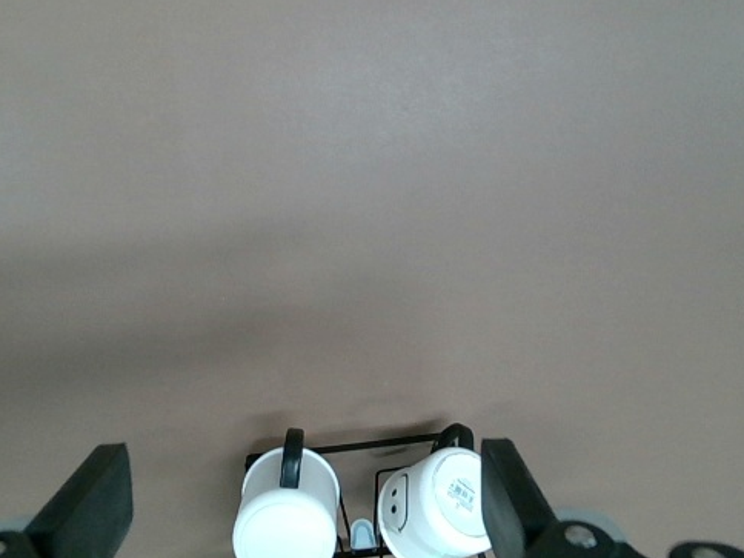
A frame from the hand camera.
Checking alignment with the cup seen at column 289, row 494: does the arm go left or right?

left

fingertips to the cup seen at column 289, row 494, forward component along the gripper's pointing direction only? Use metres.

0.306

